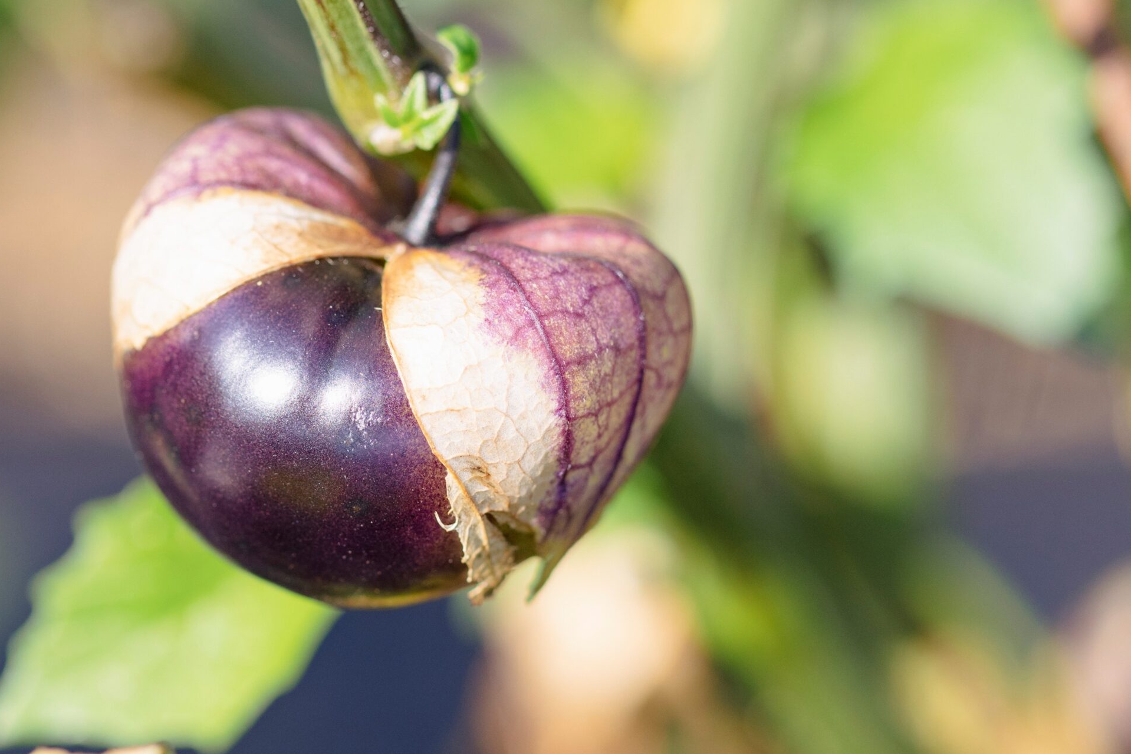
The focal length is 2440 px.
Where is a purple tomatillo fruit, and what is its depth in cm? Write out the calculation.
Location: (380, 364)
Endpoints: (113, 287), (652, 436)
Size in the image = sqrt((652 - 113)^2 + (436 - 287)^2) = 559 px
Physical size ≈ 3.7 cm
Distance = focal length * physical size / size in the image = 2440 * 3.7 / 559 = 16.2 cm
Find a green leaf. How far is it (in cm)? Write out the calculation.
Location: (963, 160)
Endpoints: (884, 3), (1050, 338)
Size in the image = sqrt((1050 - 884)^2 + (338 - 3)^2) = 374 px
Physical size ≈ 3.8 cm
Distance = focal length * physical size / size in the image = 2440 * 3.8 / 374 = 24.8 cm
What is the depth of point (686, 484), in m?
0.22
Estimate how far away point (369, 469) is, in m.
0.16
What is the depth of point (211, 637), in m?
0.19
